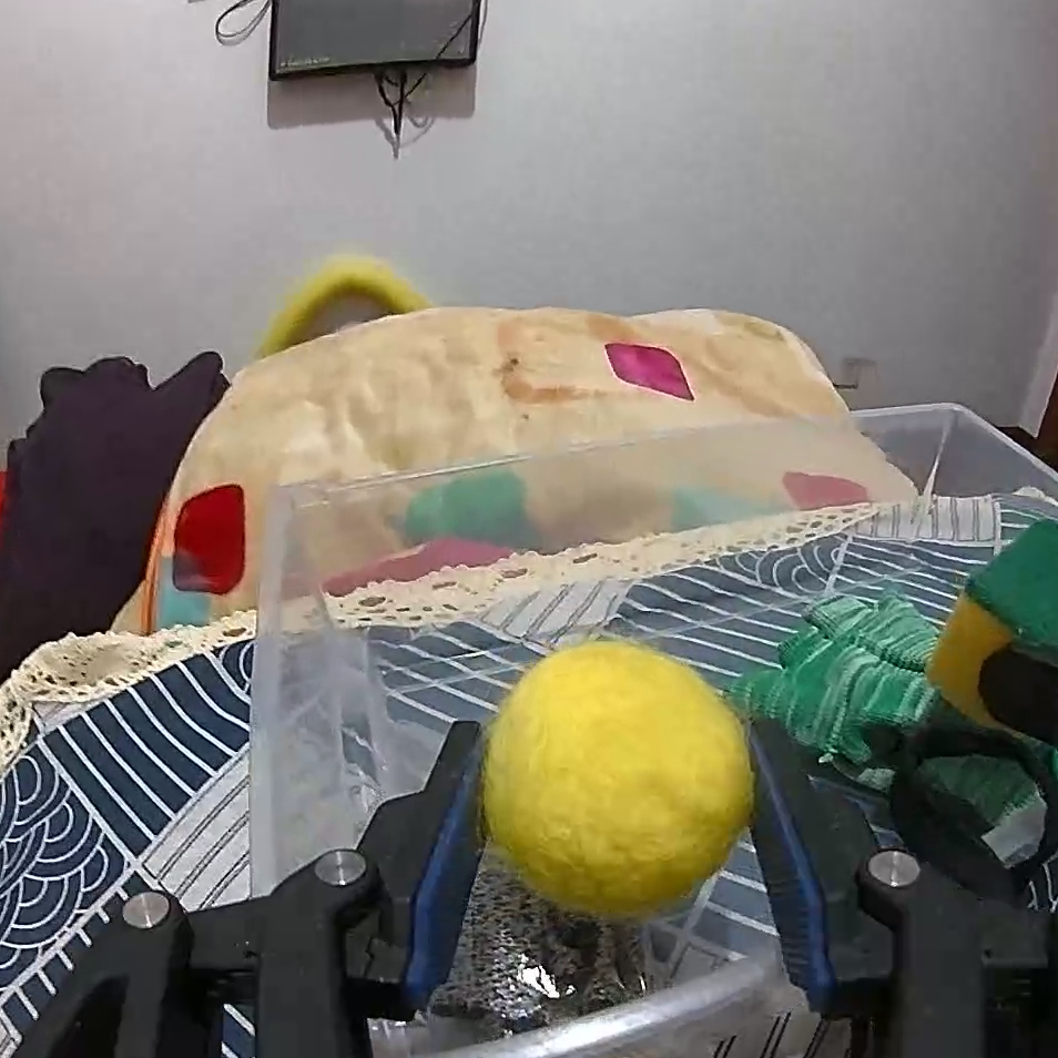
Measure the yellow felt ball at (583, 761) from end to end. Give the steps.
Real size ≈ 4.3 cm
Edges: (500, 709), (727, 852)
Apparent size = √((727 − 500)² + (852 − 709)²) = 268 px
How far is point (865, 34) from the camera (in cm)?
118.5
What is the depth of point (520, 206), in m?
1.260
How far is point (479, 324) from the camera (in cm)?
68.0
